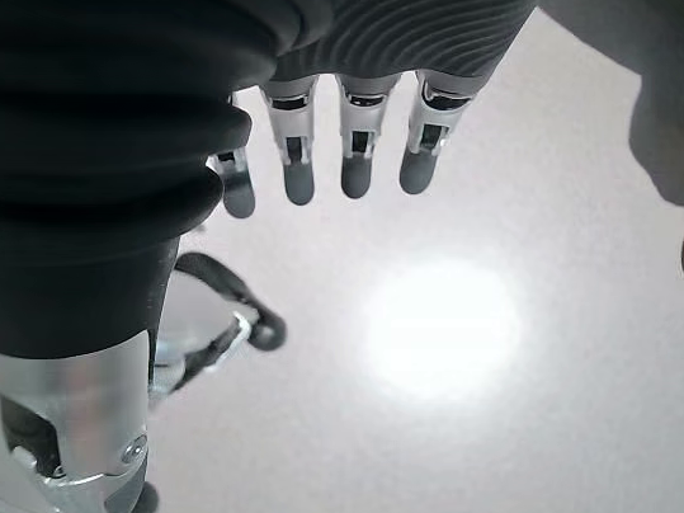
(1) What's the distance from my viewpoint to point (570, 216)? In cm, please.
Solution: It's roughly 63.7 cm from the lens.
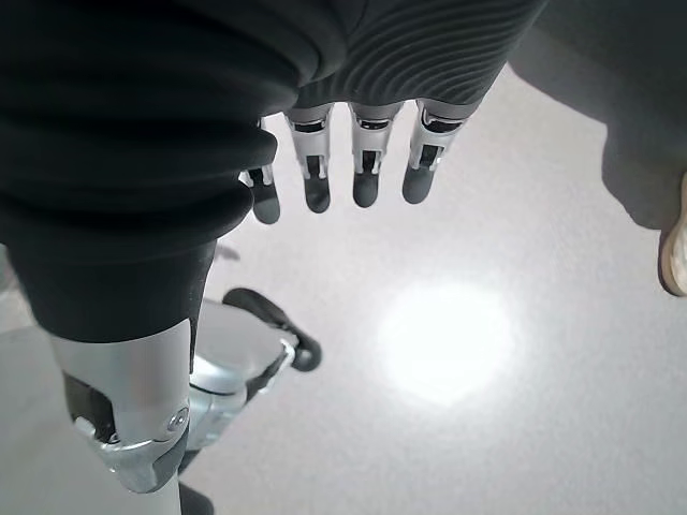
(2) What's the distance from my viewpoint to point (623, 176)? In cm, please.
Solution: It's roughly 63.9 cm from the lens.
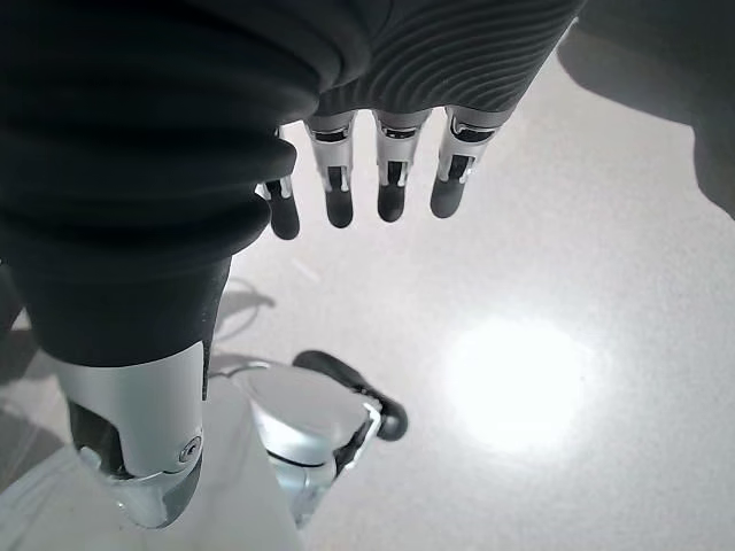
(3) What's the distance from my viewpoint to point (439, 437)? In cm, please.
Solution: It's roughly 54.9 cm from the lens.
